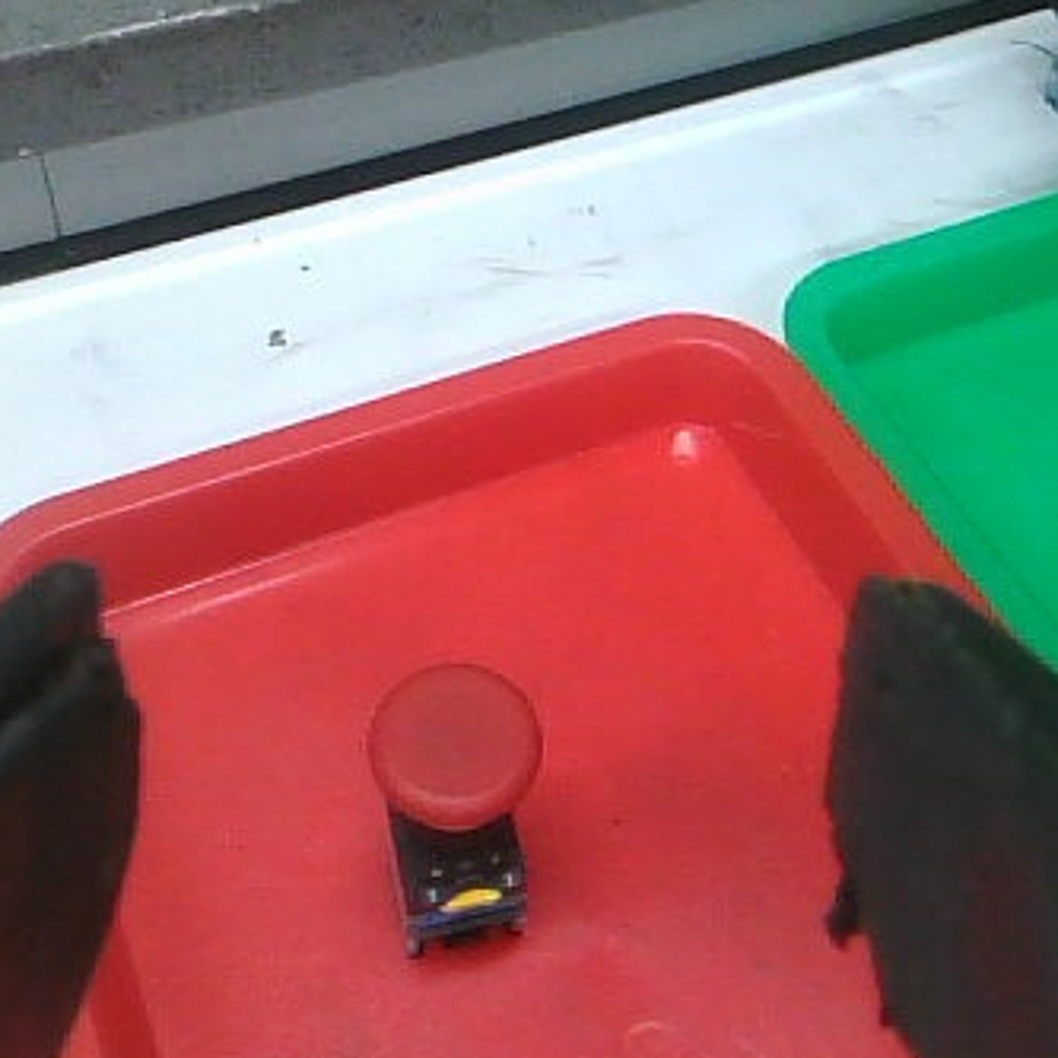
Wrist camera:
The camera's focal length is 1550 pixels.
depth reading for the red button (millimeters): 341
the red button aperture needed (millimeters): 36
